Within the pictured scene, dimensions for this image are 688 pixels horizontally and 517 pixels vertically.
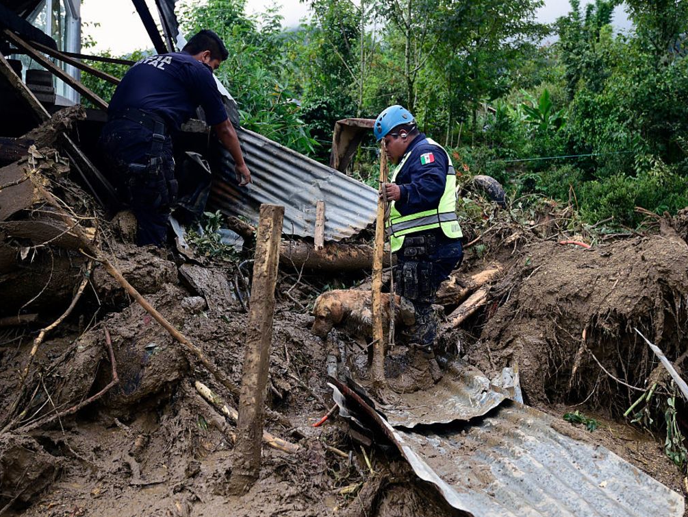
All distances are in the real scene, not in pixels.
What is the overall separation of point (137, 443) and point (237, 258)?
7.93ft

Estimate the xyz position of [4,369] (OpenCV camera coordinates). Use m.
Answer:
(-2.16, 0.71, 3.42)

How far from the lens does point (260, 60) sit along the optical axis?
32.4 ft

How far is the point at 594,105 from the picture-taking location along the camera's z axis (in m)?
12.9

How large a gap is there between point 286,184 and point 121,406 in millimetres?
3319

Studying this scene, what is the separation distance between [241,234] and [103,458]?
2918mm

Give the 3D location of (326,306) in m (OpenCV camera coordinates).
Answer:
(-0.15, 0.40, 4.59)

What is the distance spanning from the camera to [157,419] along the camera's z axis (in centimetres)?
346

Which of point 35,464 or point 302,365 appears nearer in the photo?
point 35,464

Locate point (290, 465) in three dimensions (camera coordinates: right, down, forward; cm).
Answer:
(-29, 112, 294)

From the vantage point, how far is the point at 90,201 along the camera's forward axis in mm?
4069

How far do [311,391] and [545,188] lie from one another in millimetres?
10277

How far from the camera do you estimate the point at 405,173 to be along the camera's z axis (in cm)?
455

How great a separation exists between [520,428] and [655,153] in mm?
10291

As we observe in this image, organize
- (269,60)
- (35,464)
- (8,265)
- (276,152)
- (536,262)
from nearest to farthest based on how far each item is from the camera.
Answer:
1. (35,464)
2. (8,265)
3. (536,262)
4. (276,152)
5. (269,60)

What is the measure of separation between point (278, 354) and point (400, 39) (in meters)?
12.8

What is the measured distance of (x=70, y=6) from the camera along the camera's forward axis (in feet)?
31.0

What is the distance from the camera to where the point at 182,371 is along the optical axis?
353 cm

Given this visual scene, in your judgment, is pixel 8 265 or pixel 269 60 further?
pixel 269 60

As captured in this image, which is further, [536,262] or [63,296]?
[536,262]

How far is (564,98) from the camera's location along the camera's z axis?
1740 cm

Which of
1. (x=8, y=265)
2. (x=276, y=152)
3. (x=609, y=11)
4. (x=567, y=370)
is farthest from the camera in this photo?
(x=609, y=11)

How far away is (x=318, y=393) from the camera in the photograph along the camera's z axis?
4099 mm
